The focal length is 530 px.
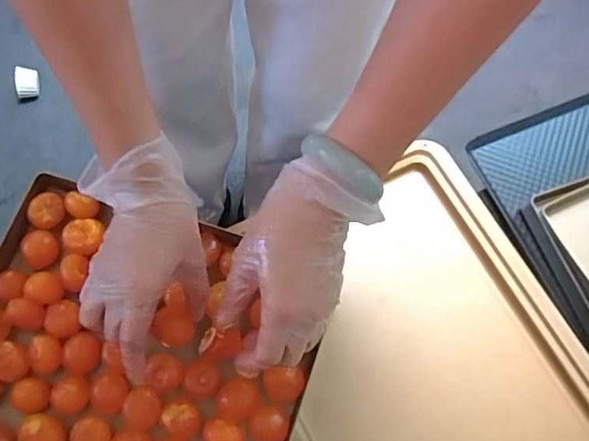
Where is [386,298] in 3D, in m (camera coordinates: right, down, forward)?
(0.108, 0.097, 0.651)

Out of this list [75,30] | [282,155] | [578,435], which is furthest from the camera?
[282,155]

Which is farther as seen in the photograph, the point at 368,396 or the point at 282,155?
the point at 282,155

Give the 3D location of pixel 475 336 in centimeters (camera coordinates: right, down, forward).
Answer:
(20.5, 13.6, 62.9)

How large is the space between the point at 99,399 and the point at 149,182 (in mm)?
180

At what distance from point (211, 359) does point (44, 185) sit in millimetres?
214

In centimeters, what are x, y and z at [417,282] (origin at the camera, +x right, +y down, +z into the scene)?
(14.6, 7.8, 65.6)

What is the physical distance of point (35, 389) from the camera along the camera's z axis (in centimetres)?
39.2

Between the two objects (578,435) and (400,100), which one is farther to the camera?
(578,435)

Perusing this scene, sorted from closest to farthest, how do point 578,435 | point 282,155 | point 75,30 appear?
point 75,30 → point 578,435 → point 282,155

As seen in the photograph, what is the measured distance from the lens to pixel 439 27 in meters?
0.31

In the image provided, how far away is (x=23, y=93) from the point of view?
117.5cm

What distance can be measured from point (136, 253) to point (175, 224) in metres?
0.04

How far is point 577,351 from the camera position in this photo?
0.61m

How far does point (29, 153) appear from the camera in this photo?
3.746 ft

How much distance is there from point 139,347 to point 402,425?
36.5cm

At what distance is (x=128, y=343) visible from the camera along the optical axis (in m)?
0.34

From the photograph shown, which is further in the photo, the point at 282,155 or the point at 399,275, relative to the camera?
the point at 282,155

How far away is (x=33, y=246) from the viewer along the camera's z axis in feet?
1.41

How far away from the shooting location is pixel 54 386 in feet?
1.28

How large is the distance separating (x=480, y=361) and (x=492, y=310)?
0.197 feet

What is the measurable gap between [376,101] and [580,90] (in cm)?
122.3

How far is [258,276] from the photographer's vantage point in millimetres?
348
